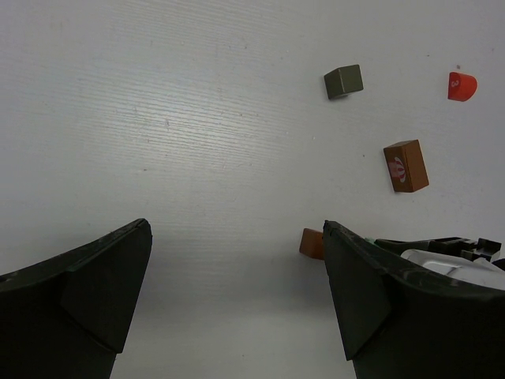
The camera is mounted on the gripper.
Prompt: Should the gripper head left in the camera's view if it wants to get sideways closer to the green block at (344, 80)?
A) no
B) yes
Response: A

Prompt: Sorting the image centre and the green block at (344, 80) by x ascending, which comes first, the object or the centre?
A) the object
B) the centre
Response: B

Prompt: I want to add a text label beside the brown block at (311, 246) on its side away from the gripper. Should it go to the right or left of the brown block at (311, 246)?
A) left
B) right
Response: B

